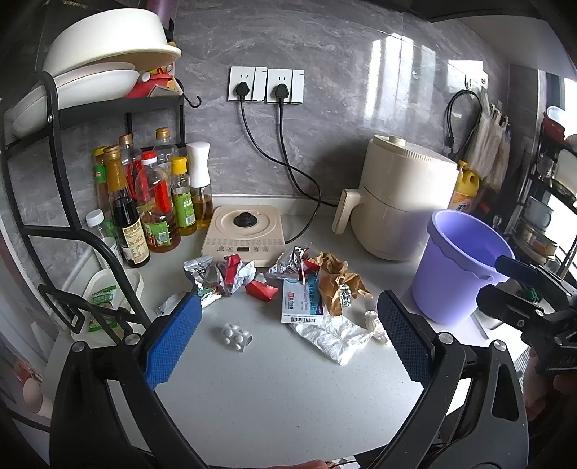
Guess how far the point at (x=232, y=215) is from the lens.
54.3cm
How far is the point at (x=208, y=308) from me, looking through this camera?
33.8cm
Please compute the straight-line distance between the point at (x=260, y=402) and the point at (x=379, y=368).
17.8cm
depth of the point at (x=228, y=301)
35.5cm
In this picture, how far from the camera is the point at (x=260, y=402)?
21.8cm
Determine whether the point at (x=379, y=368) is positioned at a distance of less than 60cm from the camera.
yes
